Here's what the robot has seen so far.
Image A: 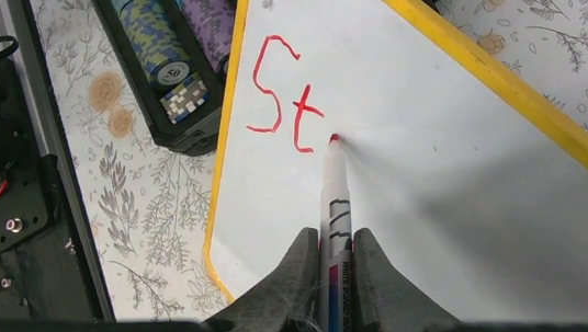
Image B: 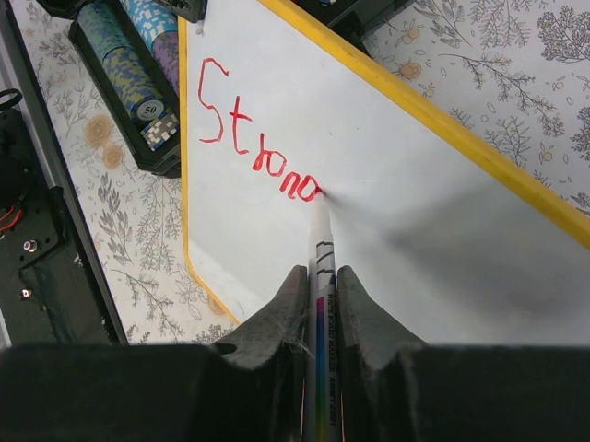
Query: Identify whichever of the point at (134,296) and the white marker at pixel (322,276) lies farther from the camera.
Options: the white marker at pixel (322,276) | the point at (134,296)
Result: the point at (134,296)
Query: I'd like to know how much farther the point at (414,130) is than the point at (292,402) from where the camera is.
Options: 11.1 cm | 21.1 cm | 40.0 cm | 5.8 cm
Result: 5.8 cm
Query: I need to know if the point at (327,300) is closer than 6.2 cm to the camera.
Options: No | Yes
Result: No
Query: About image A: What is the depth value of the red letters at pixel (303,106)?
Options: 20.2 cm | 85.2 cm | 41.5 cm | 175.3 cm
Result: 20.2 cm
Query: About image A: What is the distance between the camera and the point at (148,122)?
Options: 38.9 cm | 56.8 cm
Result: 38.9 cm
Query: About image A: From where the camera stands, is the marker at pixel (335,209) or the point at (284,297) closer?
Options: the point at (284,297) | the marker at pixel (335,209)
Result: the point at (284,297)
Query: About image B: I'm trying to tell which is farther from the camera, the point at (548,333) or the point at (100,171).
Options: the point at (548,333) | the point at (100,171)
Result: the point at (100,171)
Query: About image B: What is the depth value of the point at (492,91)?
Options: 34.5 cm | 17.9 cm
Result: 34.5 cm
